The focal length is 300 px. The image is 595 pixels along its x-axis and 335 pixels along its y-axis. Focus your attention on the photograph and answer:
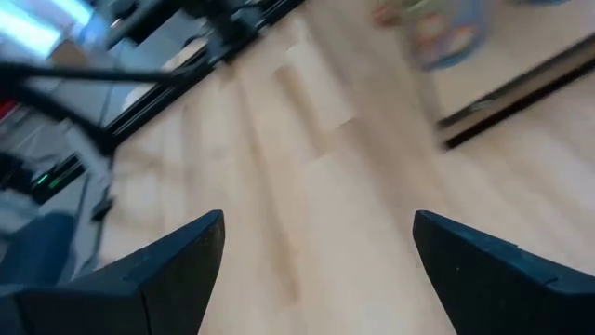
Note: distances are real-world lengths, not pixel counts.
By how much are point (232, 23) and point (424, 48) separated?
398 millimetres

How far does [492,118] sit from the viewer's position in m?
0.274

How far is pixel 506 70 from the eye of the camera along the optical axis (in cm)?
24.2

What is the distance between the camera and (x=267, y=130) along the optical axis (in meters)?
0.428

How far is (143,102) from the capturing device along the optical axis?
2.149 feet

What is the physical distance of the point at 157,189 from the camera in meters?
0.500

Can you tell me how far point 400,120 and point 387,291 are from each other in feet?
0.571

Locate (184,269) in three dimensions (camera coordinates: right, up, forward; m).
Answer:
(-0.027, -0.025, 0.075)

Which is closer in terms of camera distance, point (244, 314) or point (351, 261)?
point (351, 261)

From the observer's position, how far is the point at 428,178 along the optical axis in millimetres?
280

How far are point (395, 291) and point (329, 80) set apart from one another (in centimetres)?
27.7

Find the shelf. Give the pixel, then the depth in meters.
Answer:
(507,96), 0.252 meters

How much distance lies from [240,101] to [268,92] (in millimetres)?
56

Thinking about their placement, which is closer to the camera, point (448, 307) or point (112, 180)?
point (448, 307)

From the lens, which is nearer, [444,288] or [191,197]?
[444,288]

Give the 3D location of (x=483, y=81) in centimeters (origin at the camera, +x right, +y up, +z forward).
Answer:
(15.6, 7.3, 24.7)

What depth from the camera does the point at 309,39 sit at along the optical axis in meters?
0.482

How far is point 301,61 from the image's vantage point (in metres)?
0.462
